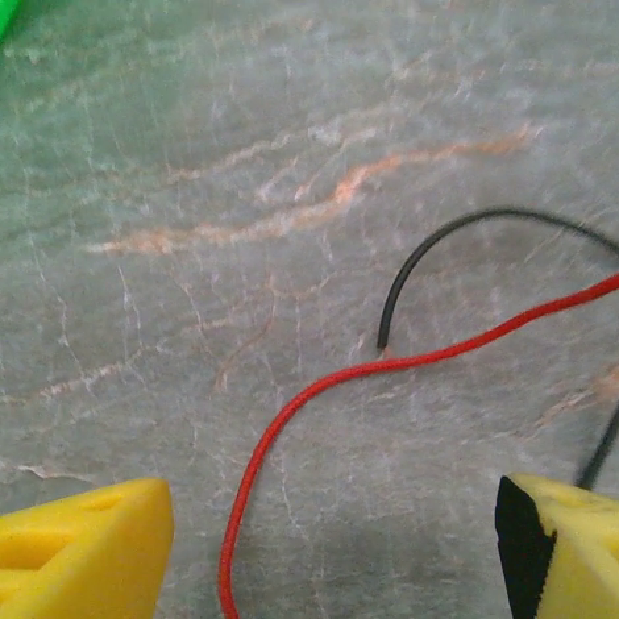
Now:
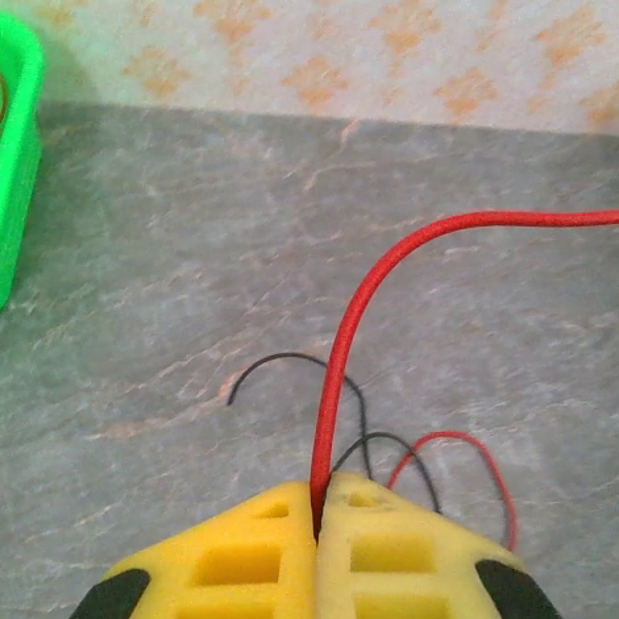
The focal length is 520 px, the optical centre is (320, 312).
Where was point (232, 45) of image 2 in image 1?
out of view
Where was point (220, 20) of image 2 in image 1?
out of view
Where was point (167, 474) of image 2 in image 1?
[225, 324]
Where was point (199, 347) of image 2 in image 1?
[304, 122]
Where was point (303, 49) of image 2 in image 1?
out of view
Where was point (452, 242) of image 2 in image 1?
out of view
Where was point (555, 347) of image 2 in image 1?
out of view
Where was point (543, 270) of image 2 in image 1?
out of view
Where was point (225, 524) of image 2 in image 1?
on the gripper
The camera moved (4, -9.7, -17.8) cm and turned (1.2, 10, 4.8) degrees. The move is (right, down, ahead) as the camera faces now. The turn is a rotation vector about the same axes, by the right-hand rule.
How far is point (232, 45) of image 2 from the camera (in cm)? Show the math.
Same point in image 1: out of view, so can't triangulate
Depth ≈ 44.0 cm
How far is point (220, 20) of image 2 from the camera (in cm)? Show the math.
Same point in image 1: out of view, so can't triangulate
Depth ≈ 42.1 cm
